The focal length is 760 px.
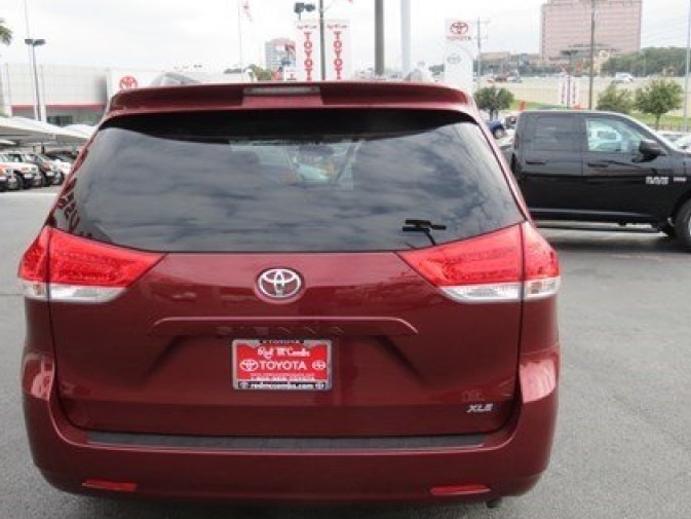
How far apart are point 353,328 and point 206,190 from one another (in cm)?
68

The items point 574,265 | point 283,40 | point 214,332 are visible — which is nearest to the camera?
point 214,332

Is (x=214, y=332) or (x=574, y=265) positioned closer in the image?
(x=214, y=332)

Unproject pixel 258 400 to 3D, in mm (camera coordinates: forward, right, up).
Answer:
(2512, -290, -467)

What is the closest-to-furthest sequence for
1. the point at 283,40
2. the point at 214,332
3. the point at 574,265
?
the point at 214,332
the point at 574,265
the point at 283,40

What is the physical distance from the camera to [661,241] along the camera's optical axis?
11.3 m

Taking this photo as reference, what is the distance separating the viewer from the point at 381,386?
2.51 m

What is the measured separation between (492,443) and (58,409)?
1494mm

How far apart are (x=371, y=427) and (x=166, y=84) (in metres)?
1.46

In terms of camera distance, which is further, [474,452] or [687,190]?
[687,190]

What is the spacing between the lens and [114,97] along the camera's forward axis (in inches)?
112

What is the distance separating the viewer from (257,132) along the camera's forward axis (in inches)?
106

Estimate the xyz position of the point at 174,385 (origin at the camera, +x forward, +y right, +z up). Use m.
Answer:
(2.50, -0.57, -0.42)

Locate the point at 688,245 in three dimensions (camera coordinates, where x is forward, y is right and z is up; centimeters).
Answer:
(1020, 446, 19)

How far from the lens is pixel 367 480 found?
8.26 feet

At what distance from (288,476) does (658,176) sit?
348 inches

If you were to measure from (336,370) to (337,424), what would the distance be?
0.19m

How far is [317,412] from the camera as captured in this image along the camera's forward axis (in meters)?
2.52

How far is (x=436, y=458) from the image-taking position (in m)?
2.53

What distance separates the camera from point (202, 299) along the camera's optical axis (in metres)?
2.44

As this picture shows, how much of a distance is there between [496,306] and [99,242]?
1.34 metres

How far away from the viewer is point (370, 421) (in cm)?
253

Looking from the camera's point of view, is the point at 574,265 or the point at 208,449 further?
the point at 574,265
